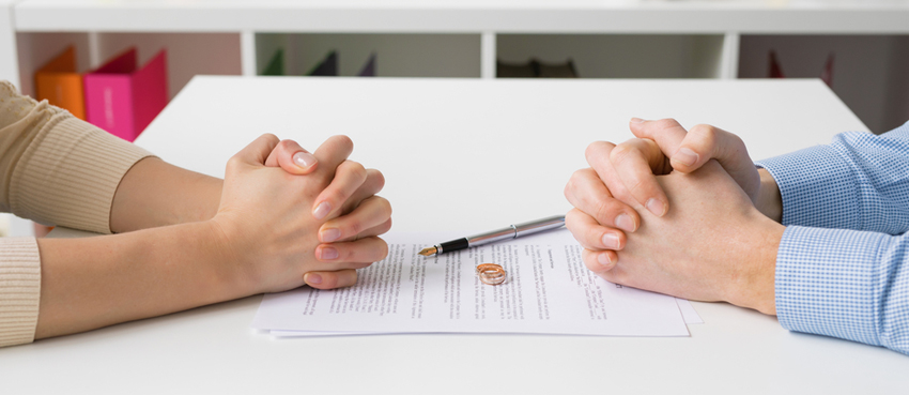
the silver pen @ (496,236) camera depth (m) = 0.844
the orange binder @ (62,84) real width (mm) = 76
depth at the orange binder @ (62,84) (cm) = 181.2
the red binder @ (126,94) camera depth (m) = 1.789
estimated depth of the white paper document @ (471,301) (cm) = 75.7
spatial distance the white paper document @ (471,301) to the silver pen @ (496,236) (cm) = 9.7
